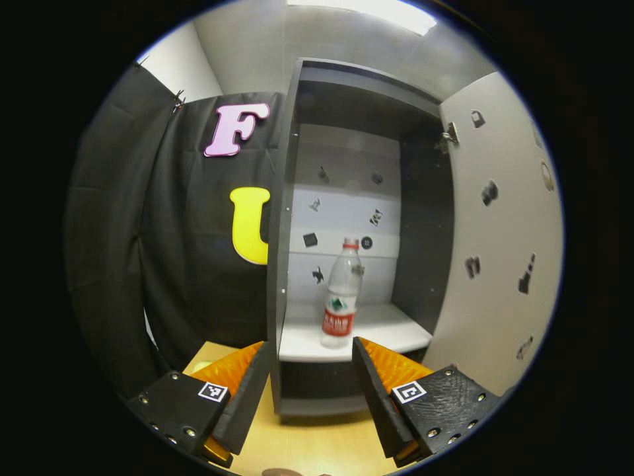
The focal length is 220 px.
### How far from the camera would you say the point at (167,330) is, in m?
0.729 meters

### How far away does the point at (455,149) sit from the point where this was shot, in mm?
324 millimeters

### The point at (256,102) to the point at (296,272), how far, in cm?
93.7 centimeters

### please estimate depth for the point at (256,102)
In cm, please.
80.9 centimeters

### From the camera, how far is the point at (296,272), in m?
0.574 meters

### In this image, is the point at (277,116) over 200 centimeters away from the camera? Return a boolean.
false

